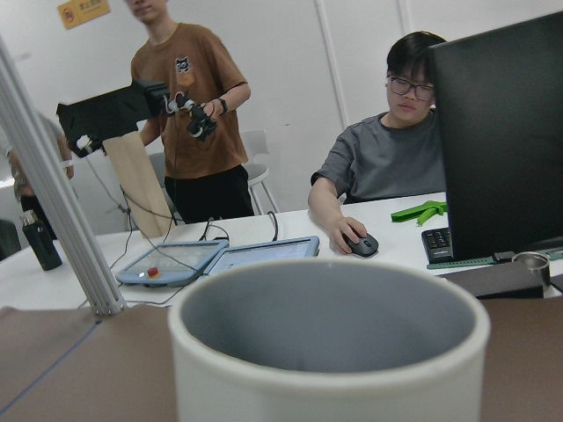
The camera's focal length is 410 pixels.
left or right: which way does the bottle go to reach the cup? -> right
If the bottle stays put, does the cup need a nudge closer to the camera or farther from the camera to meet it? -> farther
